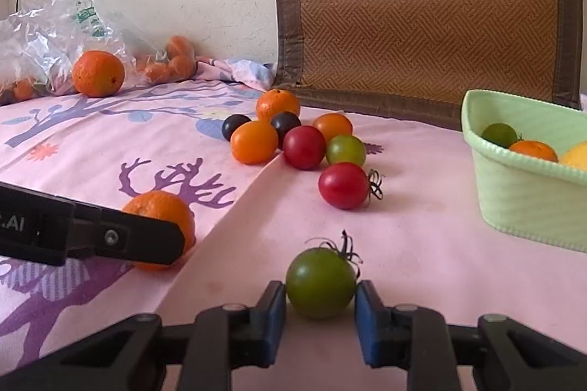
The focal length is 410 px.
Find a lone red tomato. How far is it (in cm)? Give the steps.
Location: (343, 185)
Edges: (317, 186), (371, 186)
Span in the image = 371 − 317 = 54 px
Physical span ≈ 3.1 cm
Distance = focal length × physical span / span in the image = 410 × 3.1 / 54 = 23.5 cm
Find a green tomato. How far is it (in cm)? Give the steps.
Location: (320, 283)
Edges: (290, 264), (348, 305)
Span in the image = √((348 − 290)² + (305 − 264)²) = 71 px
Physical span ≈ 2.6 cm
Distance = focal length × physical span / span in the image = 410 × 2.6 / 71 = 15.0 cm
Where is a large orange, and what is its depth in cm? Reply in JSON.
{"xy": [97, 74], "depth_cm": 43.1}
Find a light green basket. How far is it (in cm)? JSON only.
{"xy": [572, 216], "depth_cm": 18.9}
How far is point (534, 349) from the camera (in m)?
0.073
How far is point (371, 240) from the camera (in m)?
0.210
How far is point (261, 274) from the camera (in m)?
0.182
